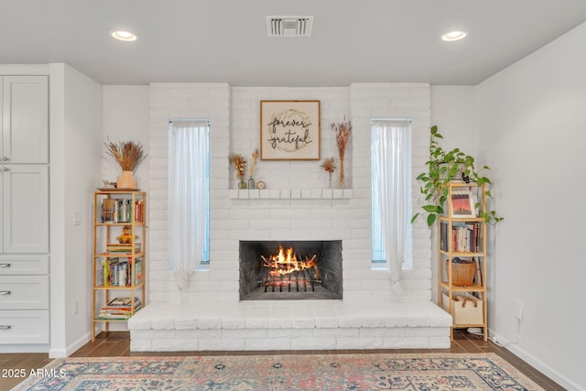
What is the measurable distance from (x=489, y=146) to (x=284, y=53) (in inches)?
82.5

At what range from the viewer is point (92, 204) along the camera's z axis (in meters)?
3.45

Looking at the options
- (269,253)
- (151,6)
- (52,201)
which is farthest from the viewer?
(269,253)

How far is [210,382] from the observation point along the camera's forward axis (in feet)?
8.49

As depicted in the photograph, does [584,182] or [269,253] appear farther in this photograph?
[269,253]

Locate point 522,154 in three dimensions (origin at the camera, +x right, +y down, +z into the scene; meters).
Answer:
(1.86, -0.33, 2.95)

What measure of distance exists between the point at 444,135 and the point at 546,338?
6.39ft

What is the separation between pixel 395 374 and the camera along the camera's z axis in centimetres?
267

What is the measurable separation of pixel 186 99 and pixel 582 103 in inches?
125

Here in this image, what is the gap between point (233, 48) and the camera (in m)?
2.71

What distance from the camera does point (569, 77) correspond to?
8.14 ft

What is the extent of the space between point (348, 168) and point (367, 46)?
1.30 m

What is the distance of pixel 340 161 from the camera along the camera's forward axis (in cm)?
361

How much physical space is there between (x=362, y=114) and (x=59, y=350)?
336 centimetres

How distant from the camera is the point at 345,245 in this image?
139 inches

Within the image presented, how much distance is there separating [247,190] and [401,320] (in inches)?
71.0

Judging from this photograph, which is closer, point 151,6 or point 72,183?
point 151,6

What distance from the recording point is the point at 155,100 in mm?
3520

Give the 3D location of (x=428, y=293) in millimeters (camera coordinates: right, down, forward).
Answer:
(1317, 949, 3521)

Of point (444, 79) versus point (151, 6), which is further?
point (444, 79)

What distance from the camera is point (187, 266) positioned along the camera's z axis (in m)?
3.46

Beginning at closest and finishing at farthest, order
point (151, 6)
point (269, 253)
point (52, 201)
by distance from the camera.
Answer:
point (151, 6), point (52, 201), point (269, 253)

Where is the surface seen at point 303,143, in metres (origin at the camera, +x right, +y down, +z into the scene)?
(0.11, -0.52, 3.65)
